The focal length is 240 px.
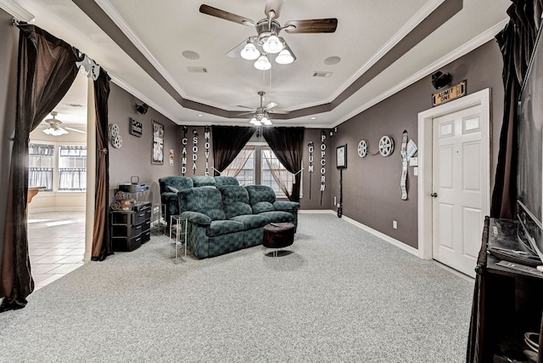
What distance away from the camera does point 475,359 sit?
3.24 ft

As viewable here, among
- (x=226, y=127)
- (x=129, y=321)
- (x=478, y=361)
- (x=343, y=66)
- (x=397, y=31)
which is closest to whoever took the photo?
(x=478, y=361)

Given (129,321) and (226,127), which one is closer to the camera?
(129,321)

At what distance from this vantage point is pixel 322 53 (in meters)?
3.49

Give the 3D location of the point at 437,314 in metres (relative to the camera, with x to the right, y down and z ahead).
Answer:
(1.43, 1.15, 2.11)

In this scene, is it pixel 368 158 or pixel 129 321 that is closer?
pixel 129 321

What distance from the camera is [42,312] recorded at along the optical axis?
211 centimetres

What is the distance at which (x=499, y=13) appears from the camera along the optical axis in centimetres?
223

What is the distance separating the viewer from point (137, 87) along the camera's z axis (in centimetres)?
426

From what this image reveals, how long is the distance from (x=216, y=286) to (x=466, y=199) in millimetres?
3134

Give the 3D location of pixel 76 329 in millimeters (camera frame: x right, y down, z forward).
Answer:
(-1506, 1142, 1884)

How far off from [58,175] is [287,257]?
8.30 meters

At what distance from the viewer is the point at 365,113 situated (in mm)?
5352

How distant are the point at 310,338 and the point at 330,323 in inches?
10.5

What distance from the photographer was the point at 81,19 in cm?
240

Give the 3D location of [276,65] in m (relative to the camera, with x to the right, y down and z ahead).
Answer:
(0.08, -1.87, 3.92)

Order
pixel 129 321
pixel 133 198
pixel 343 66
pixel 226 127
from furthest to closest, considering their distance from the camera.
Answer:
pixel 226 127 > pixel 133 198 > pixel 343 66 > pixel 129 321

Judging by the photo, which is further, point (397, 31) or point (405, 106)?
point (405, 106)

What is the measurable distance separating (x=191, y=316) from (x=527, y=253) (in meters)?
2.24

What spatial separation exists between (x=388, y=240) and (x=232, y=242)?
2830mm

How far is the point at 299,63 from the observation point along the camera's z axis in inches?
150

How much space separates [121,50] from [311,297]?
3580 millimetres

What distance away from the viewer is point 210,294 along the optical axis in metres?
2.45
